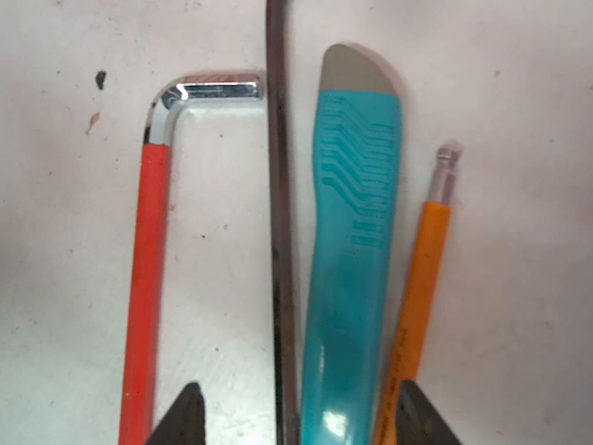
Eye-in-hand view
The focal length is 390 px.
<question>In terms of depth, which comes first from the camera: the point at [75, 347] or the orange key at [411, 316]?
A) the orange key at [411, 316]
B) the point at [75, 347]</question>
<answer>A</answer>
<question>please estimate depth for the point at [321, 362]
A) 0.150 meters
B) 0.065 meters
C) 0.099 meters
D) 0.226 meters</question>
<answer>A</answer>
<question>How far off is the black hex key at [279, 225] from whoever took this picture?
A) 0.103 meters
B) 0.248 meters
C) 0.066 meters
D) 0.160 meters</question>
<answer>D</answer>
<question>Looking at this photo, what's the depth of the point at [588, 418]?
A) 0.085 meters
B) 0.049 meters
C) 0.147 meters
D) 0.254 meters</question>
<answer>C</answer>
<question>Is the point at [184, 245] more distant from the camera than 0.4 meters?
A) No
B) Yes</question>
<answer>A</answer>
